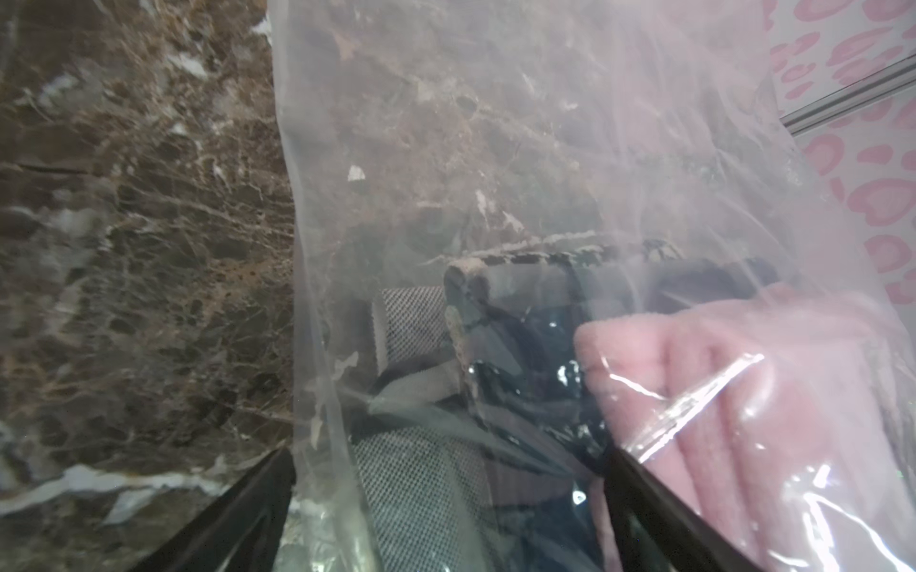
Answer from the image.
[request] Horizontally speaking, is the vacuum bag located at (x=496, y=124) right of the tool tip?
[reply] Yes.
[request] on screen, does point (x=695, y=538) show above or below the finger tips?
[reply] Below.
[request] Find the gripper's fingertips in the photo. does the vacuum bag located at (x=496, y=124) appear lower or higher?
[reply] Higher.
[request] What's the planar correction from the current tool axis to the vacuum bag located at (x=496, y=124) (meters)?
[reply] Right by 0.036 m, then up by 0.080 m.
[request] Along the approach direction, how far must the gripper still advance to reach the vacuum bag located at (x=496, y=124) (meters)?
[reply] 0.203 m.
